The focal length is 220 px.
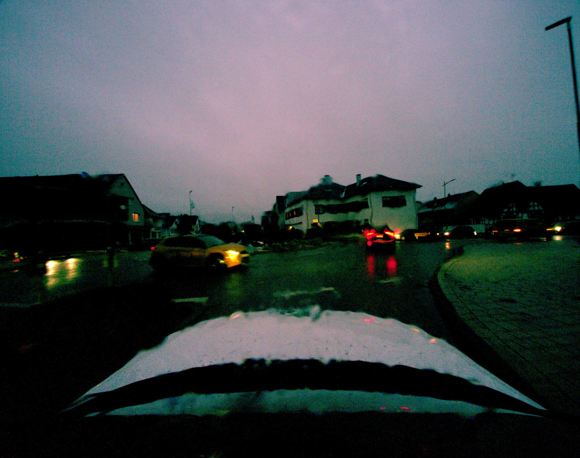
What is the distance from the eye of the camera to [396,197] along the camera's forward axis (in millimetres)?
33263

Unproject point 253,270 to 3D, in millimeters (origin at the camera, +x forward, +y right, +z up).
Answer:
(8148, -1530, -1580)

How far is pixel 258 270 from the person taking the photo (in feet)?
26.4

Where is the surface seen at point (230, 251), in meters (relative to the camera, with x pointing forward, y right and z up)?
(8.57, -2.52, -0.92)

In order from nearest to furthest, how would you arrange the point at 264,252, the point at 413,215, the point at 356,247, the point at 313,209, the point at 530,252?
the point at 530,252, the point at 264,252, the point at 356,247, the point at 413,215, the point at 313,209

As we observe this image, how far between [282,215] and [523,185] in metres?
46.4

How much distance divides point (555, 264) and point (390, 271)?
4260 millimetres

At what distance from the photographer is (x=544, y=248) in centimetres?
901

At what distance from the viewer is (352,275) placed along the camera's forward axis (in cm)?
680

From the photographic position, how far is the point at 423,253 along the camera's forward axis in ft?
35.5

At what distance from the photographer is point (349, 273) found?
7.07 meters

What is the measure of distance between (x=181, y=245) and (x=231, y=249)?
6.46 ft

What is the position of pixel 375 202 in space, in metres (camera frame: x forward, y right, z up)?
(32.89, 12.30, 3.79)

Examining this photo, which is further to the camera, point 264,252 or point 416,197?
point 416,197

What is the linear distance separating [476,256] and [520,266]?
7.12ft

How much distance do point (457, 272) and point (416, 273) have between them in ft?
3.45

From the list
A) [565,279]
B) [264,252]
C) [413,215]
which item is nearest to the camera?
[565,279]

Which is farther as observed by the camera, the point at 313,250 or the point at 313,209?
the point at 313,209

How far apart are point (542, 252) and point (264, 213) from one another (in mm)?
58660

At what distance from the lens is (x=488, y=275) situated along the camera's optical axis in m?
5.46

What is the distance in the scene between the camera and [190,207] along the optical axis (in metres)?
33.0

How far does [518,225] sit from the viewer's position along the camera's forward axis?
19.0 meters

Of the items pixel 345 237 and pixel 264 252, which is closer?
pixel 264 252
